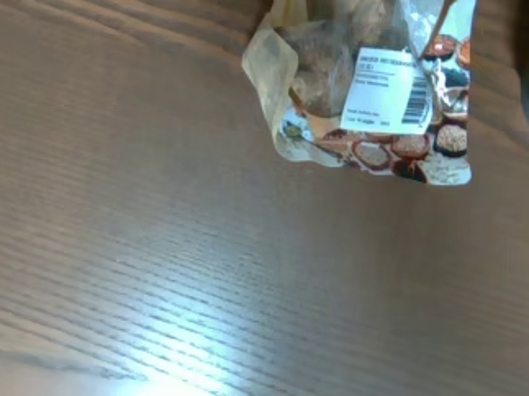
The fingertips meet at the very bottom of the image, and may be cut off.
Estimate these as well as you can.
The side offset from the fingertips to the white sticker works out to 81 millimeters right.
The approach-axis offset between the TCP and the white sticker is 183 millimeters.
